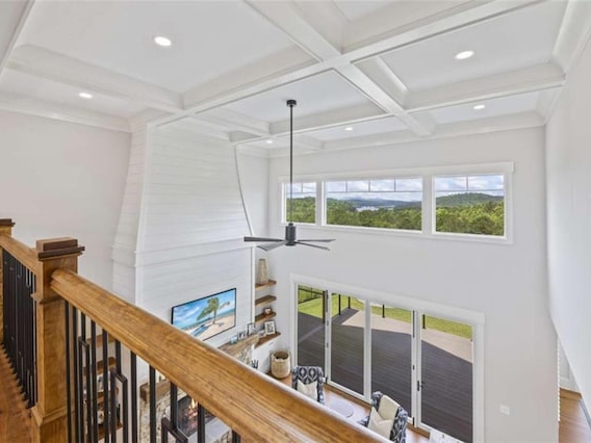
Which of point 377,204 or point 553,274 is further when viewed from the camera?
point 377,204

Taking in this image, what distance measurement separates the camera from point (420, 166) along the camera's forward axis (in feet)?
16.9

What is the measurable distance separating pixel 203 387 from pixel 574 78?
342 cm

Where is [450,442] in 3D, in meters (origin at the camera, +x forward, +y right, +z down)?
(4.67, 2.29, 3.29)

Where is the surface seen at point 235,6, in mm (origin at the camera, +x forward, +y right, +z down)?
(1979, -389, -1385)

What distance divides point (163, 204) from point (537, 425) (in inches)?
239

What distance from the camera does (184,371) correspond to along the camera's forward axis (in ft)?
1.98

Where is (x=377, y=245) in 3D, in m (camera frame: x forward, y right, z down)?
(5.62, 1.46, 0.44)

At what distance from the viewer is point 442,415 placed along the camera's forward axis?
17.0 feet

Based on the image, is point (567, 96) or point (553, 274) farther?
point (553, 274)

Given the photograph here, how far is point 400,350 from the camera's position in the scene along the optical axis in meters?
6.14

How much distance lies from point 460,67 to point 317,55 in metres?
1.48

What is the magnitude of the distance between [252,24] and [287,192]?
198 inches

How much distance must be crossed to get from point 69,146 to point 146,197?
1.15 meters

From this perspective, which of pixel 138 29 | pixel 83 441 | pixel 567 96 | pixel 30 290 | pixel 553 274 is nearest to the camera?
pixel 83 441

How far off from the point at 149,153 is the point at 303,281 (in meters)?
3.86

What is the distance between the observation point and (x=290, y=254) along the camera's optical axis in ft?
22.3

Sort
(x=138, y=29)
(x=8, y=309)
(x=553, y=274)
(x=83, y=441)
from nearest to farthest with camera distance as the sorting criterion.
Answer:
(x=83, y=441) → (x=8, y=309) → (x=138, y=29) → (x=553, y=274)

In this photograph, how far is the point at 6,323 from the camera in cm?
198

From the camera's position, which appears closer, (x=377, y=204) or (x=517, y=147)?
(x=517, y=147)

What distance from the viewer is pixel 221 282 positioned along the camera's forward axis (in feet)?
18.4

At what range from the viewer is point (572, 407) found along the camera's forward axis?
5.65 m

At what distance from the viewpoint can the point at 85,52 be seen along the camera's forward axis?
8.32 feet
